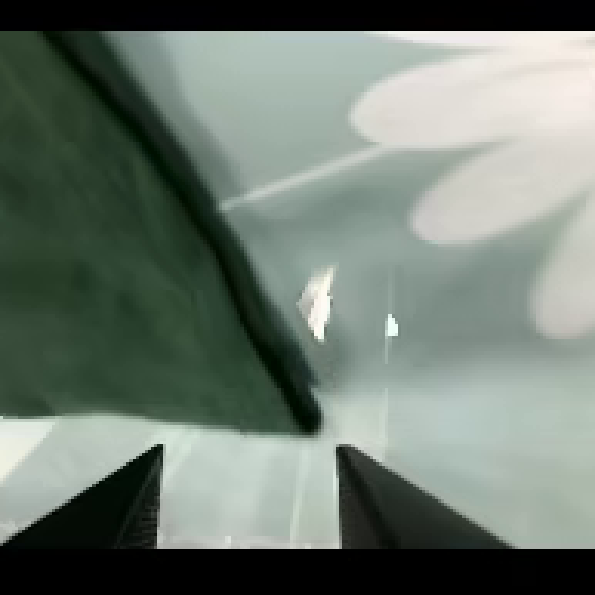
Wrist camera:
Depth to pixel (272, 158), please.

Measured from the camera, pixel (272, 158) is 14.2 centimeters away.

From where the camera is, is pixel (220, 473) the more distant one compared to pixel (550, 516)?

yes

How far is pixel (528, 380) from where the picture was taken?

In camera coordinates, pixel (528, 380) has a depth of 15.6 centimeters.

